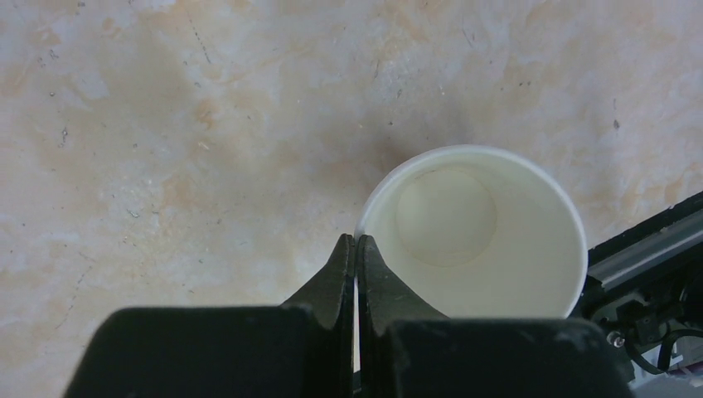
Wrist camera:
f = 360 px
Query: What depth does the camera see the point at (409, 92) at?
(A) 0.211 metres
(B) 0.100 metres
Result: A
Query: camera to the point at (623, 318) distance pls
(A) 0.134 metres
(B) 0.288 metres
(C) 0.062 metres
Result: B
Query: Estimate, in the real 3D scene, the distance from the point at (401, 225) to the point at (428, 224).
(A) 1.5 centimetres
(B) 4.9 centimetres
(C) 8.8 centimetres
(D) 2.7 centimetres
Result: A
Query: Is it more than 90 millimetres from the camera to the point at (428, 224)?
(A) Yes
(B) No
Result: A
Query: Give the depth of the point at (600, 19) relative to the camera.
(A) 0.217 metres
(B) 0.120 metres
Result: A
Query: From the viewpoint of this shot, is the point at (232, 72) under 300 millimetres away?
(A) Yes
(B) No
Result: A
